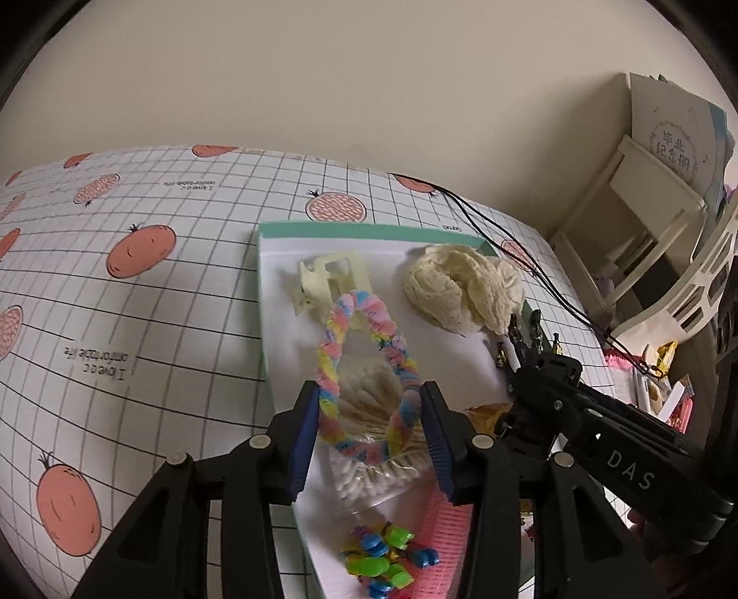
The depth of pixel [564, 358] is 14.2cm.
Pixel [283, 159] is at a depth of 31.8cm.
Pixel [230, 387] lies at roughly 15.3cm from the camera.
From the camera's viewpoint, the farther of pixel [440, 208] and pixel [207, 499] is pixel [440, 208].
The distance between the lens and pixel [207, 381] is 15.0cm.
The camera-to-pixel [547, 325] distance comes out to 28.7cm.
